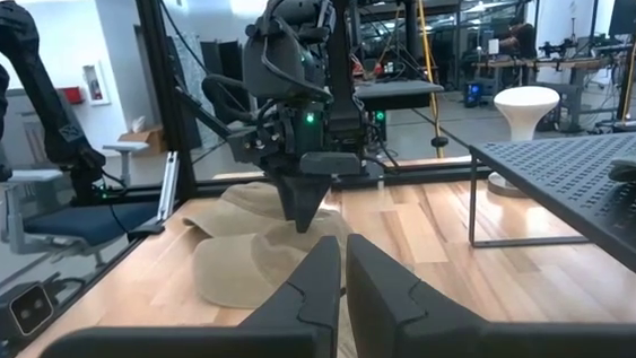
### the camera and the surface at (513, 94) more than 28 centimeters apart?
[A] No [B] Yes
B

### Depth reading at the surface at (620, 167)?
[A] 9.4 centimeters [B] 15.5 centimeters [C] 25.4 centimeters
C

### depth from camera for the surface at (372, 302)
[A] 3.7 centimeters [B] 14.9 centimeters [C] 7.5 centimeters [D] 29.8 centimeters
C

